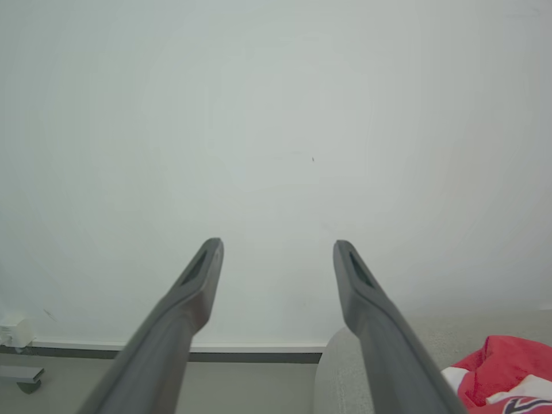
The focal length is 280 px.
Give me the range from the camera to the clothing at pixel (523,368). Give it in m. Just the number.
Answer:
0.270
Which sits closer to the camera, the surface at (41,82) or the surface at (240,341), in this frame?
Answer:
surface at (41,82)
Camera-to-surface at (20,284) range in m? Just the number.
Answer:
0.854
